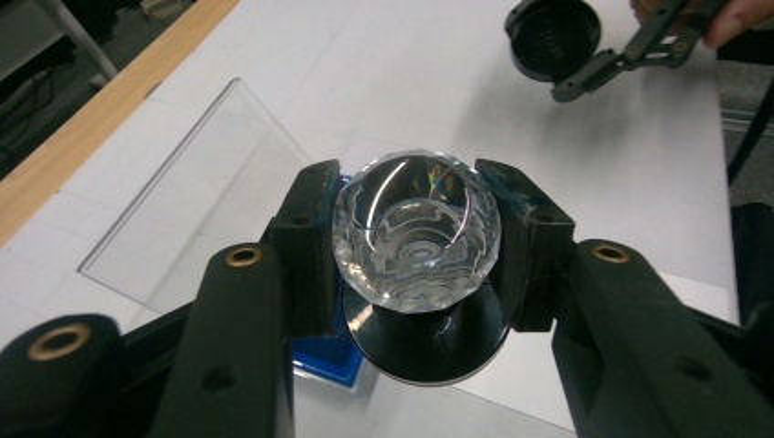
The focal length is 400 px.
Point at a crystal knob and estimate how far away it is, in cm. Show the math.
Position in the image: (415, 212)
Edges: (416, 152), (416, 312)
Span in pixels = 312 - 152 = 160 px
Actual span ~ 4.1 cm
Distance = focal length * actual span / span in pixels = 400 * 4.1 / 160 = 10.2 cm
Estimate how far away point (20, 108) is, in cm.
157.0
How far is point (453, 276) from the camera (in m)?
0.09
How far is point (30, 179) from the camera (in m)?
0.38
